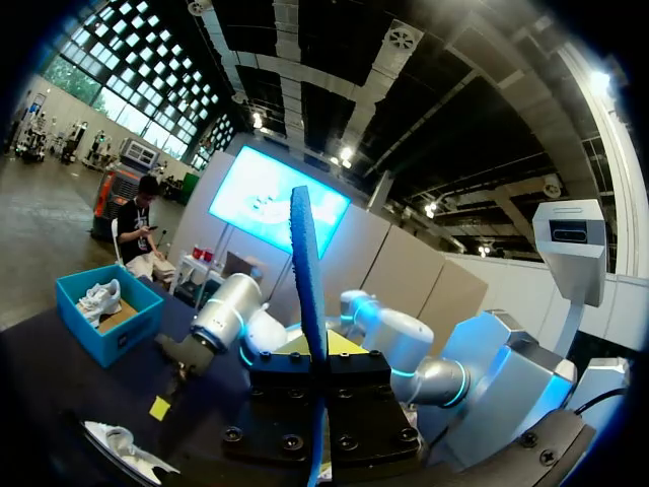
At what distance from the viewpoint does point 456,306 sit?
7.124ft

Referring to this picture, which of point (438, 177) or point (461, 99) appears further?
point (438, 177)

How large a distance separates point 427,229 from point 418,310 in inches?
237.07

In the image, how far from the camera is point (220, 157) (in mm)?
2221

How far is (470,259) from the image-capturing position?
2.86m

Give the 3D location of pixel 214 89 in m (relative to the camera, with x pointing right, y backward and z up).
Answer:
(-3.849, -5.337, 5.637)

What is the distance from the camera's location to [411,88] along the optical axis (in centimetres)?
338.0

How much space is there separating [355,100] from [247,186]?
416.3 cm

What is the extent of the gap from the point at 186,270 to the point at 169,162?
5709mm

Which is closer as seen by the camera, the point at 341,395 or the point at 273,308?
the point at 341,395

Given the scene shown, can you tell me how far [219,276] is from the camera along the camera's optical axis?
1.75 metres

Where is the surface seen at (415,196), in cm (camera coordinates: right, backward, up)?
(311.2, -660.9, 175.3)

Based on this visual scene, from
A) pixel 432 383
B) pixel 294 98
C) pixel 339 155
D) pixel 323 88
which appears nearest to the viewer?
pixel 432 383

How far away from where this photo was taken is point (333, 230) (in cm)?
181.0

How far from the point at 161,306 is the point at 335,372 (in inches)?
34.17

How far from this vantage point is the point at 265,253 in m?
2.15

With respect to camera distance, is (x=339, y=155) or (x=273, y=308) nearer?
(x=273, y=308)

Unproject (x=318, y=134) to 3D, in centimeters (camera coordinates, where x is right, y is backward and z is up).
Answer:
(-13.1, -656.0, 386.6)

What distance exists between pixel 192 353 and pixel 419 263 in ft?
7.36

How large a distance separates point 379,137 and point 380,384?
6.56 meters

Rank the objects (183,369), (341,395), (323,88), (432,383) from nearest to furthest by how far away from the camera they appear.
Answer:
(341,395), (183,369), (432,383), (323,88)

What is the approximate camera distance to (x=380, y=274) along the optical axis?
2.15 meters

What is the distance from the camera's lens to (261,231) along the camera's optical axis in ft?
5.58
